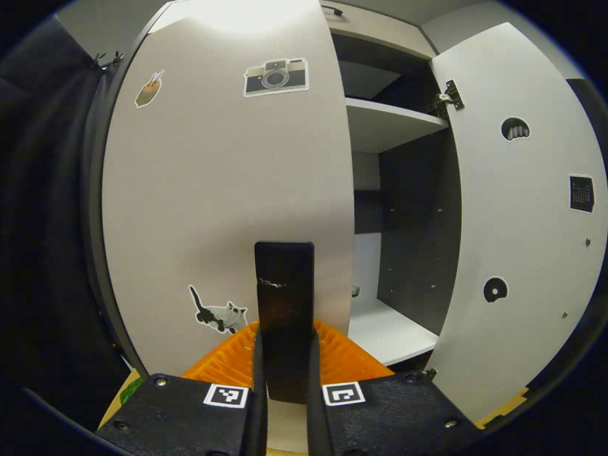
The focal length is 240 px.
Input: Tell me if the spot at (321, 161) is farther away than the spot at (449, 364). (Y/N)
Output: N
Input: Calculate the distance from the black handle at (284, 305) to the spot at (417, 95). Tell me briefly.
Output: Straight line: 46.7 cm.
Input: What's the distance to the black handle at (284, 305) from the camera position? Tell me briefly.
Output: Its depth is about 11.7 cm.
Input: Estimate depth: the spot at (165, 142). Tell me briefly.
Output: Close to 16.9 cm.
Input: What's the as-the-crow-flies distance from the spot at (165, 142) to the spot at (433, 271)? Tell me briefly.
Output: Around 46.7 cm, point to point.
Input: The spot at (378, 242) is how far from the camera? Tell me briefly.
Output: I'd estimate 60.2 cm.
Input: What is the depth value of the spot at (433, 271)? Tell me briefly.
Output: The camera is 38.9 cm from the spot at (433, 271).
Input: Next, the distance between the spot at (378, 242) and the spot at (448, 136). Tell me briefly.
Output: 36.7 cm or so.
